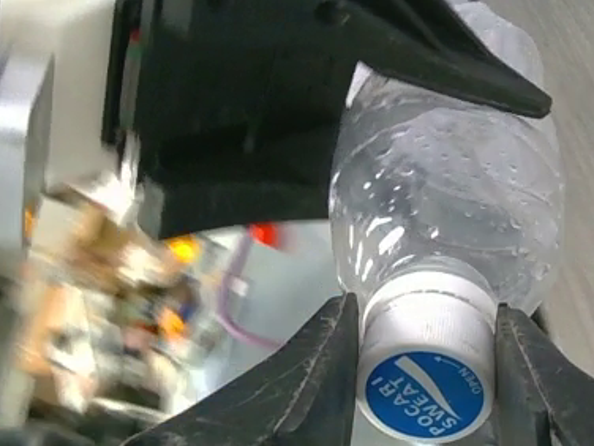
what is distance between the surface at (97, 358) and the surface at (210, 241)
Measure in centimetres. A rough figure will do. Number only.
198
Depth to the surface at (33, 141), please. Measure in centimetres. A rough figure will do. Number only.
18
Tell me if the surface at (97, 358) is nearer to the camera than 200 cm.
no
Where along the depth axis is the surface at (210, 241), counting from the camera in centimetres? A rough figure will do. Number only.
102
